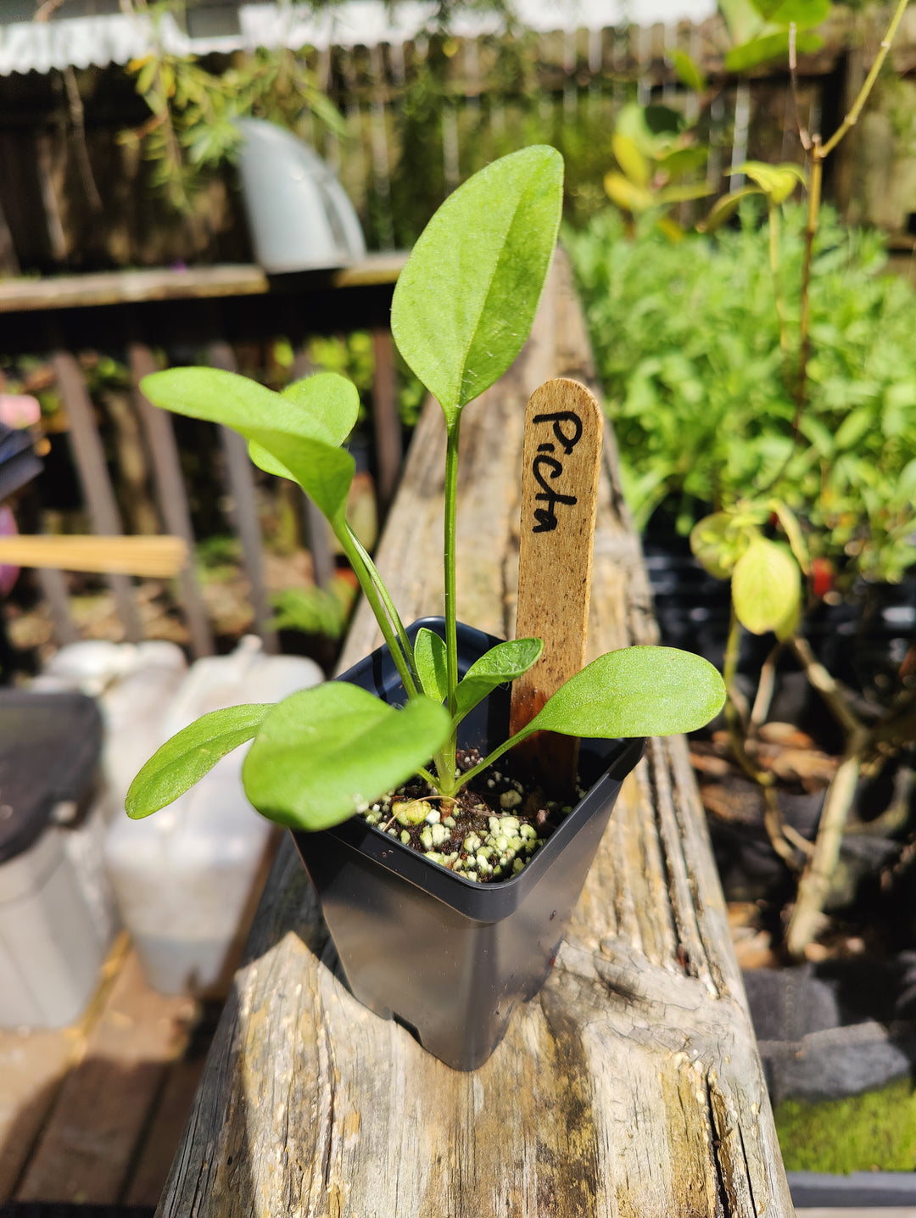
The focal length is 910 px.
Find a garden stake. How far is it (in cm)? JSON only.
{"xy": [557, 561], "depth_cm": 22.2}
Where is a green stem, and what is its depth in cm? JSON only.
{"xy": [452, 602], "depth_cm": 22.0}
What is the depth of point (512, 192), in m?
0.19
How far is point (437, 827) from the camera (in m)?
0.23
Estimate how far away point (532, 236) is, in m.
0.19
